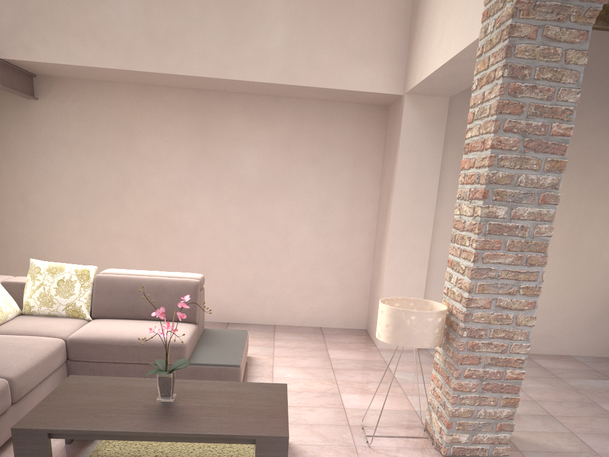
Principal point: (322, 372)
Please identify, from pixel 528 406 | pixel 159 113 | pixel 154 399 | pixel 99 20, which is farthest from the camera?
pixel 159 113

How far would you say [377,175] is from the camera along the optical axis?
545cm

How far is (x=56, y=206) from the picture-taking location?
210 inches

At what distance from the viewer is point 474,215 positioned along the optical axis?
2.77 meters

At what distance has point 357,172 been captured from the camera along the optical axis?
5.43 m

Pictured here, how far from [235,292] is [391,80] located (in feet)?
8.19

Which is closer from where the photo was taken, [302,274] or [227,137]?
[227,137]

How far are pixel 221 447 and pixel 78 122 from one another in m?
3.88

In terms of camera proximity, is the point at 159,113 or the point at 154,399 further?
the point at 159,113

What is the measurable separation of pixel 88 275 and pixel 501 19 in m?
3.17

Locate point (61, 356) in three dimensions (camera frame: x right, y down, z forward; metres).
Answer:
(-1.69, -0.10, 3.48)

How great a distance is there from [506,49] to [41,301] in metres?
3.40

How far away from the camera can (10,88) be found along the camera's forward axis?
14.7 feet

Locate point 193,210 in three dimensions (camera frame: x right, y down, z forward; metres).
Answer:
(-1.30, -1.63, 5.43)

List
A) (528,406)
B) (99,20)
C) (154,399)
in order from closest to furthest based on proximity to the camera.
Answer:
(154,399) → (528,406) → (99,20)

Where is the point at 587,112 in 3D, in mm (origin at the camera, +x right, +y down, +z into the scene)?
(2339, -2297, 4767)

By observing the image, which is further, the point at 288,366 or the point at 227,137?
the point at 227,137

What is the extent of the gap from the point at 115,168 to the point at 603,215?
469cm

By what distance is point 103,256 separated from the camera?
5508 mm

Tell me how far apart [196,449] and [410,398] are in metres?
1.70

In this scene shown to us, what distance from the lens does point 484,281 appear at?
111 inches

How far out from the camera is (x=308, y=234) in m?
5.59

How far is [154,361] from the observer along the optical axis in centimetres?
365
